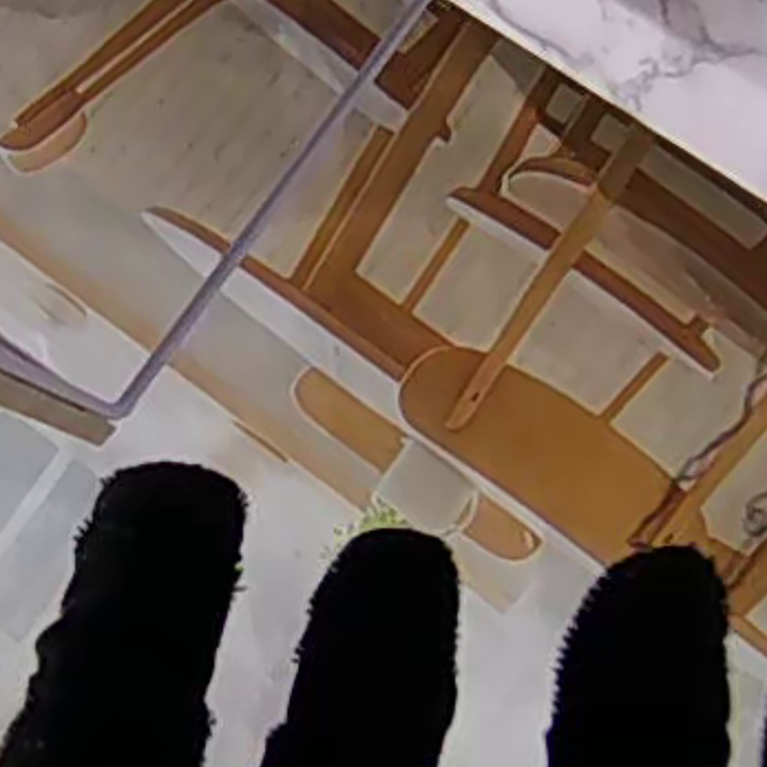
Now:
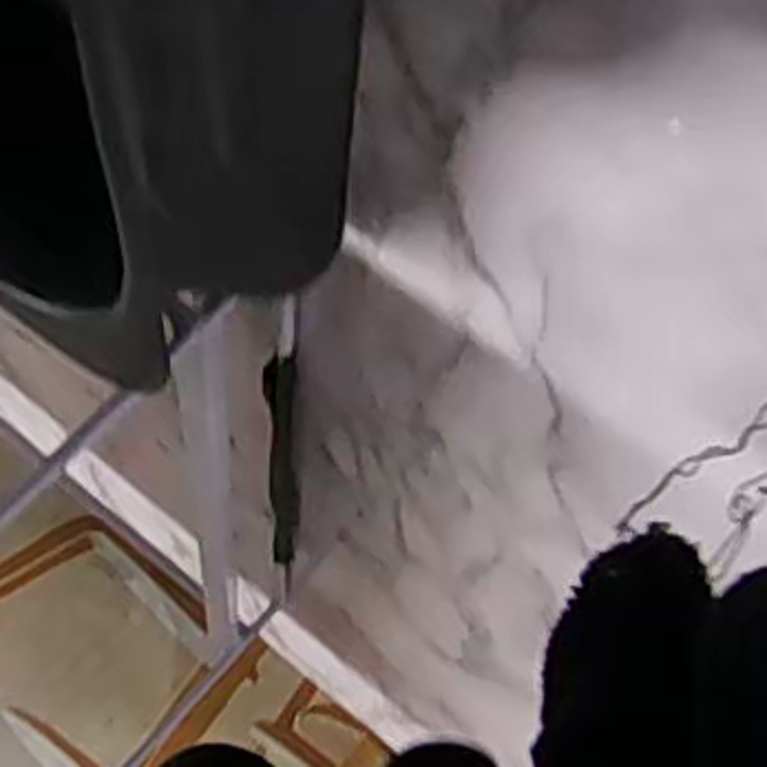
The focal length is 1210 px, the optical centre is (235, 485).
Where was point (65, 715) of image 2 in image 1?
[214, 208]
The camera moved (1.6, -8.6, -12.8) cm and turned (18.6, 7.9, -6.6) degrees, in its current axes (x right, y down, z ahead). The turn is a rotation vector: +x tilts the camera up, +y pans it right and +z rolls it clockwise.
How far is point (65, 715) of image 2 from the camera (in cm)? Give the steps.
Match in image 1: (214, 208)
Lens distortion: small
With the camera's turn undone = (214, 208) rotated by (-18.6, -7.9, 6.6) degrees = (56, 595)
Disparity in y = 595 − 715 = -120 px
Pixels from centre = 595 − 485 = 110 px
Depth = (focal length × move down − pixels from centre × move ahead) / disparity = (1210 × (-8.6) − 110 × (-12.8)) / (-120) = (-10406 − (-1408)) / (-120) = -8998 / (-120) = 75.0 cm
